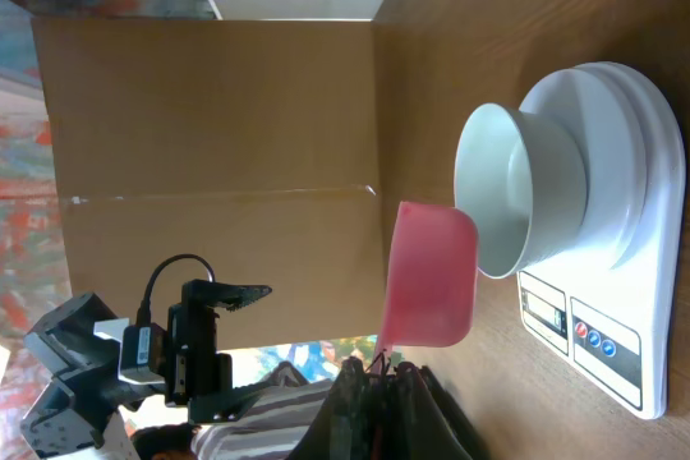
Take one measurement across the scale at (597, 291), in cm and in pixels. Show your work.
Real size: about 21.9 cm
Edge pixels: (598, 387), (603, 63)
Size in pixels = sqrt((603 - 598)^2 + (387 - 63)^2) = 324 px
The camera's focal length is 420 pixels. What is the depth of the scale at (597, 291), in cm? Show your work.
Distance from the camera = focal length * real size / size in pixels = 420 * 21.9 / 324 = 28.4 cm
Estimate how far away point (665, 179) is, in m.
0.221
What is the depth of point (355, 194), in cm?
107.6
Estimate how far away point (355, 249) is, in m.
1.099
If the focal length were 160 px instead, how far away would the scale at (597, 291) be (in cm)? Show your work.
Distance from the camera = focal length * real size / size in pixels = 160 * 21.9 / 324 = 10.8 cm
